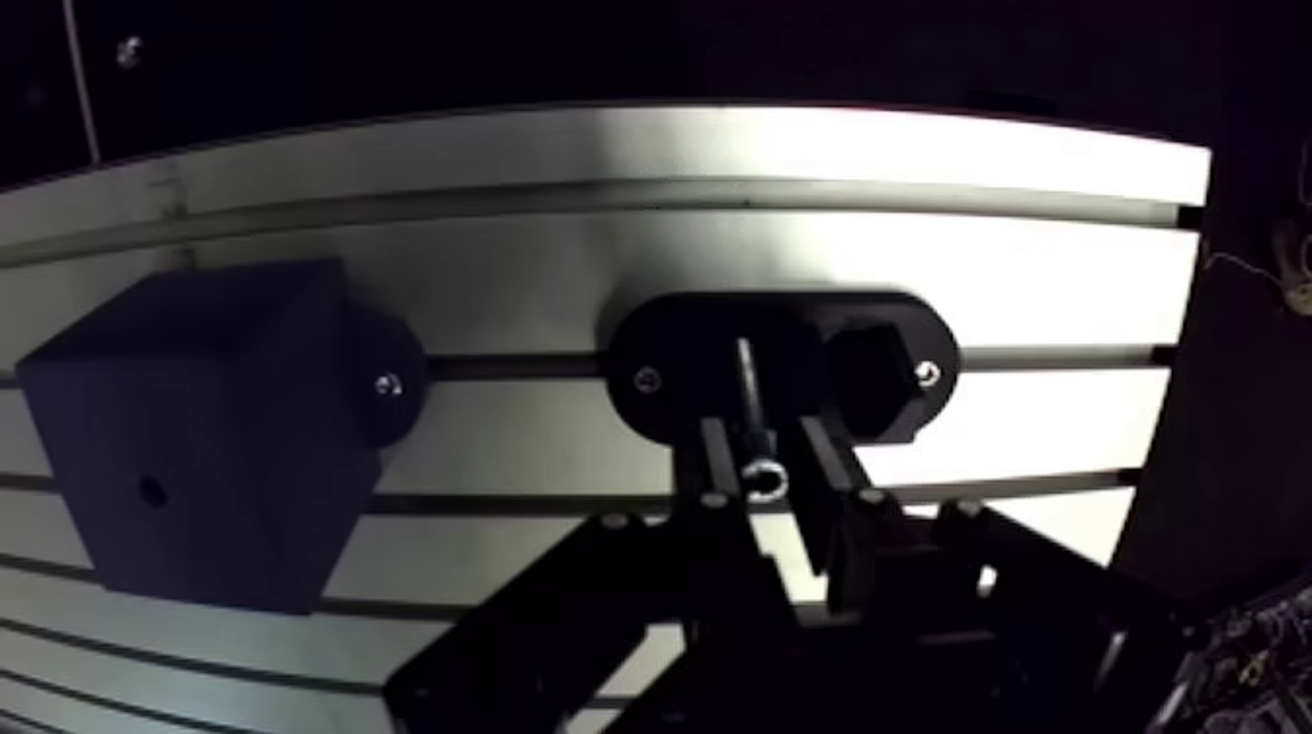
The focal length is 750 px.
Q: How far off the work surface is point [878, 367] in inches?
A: It's 0.8 inches up.
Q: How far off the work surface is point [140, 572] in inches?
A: It's 2.8 inches up.
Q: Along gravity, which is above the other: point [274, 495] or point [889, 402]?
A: It's point [274, 495].
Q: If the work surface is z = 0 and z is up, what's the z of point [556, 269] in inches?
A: It's 0.0 inches up.
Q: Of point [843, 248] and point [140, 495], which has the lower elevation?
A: Point [843, 248] is lower.
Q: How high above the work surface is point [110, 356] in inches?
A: Its height is 2.6 inches.
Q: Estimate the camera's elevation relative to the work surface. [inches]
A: The camera is at 7.8 inches.
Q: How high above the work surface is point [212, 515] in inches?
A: It's 2.8 inches up.
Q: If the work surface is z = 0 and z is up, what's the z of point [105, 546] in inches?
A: It's 2.8 inches up.
